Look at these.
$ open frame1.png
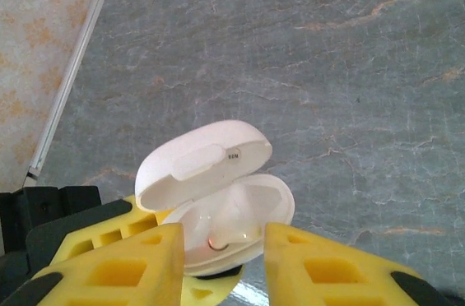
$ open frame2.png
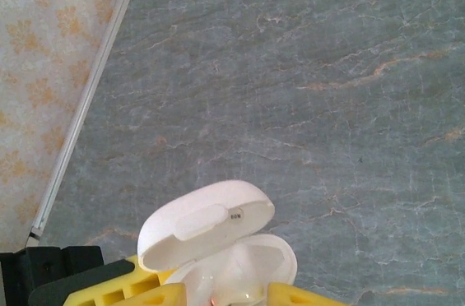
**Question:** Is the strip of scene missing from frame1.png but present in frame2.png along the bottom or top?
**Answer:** top

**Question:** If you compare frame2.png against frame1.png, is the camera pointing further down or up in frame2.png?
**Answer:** up

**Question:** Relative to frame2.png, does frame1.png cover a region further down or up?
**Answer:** down

